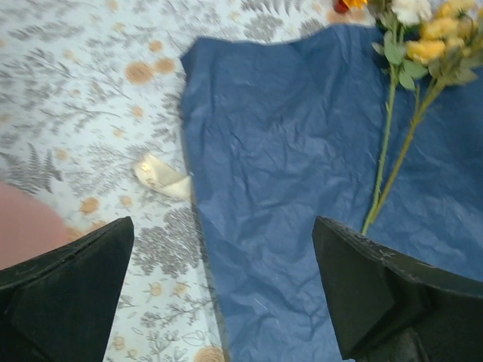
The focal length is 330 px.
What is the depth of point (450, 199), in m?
0.463
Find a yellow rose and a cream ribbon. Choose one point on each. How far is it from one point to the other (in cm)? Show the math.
Yellow rose: at (426, 50), depth ≈ 52.1 cm
Cream ribbon: at (161, 179), depth ≈ 42.5 cm
Offset in the image plane ≈ 45.9 cm
Depth offset = 52.1 − 42.5 = 9.6 cm
Straight-line distance = √(offset in the image plane² + depth offset²) = √(45.9² + 9.6²) = 46.9 cm
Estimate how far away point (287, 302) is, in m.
0.393
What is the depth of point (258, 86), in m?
0.490
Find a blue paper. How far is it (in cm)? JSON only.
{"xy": [284, 102], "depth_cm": 48.5}
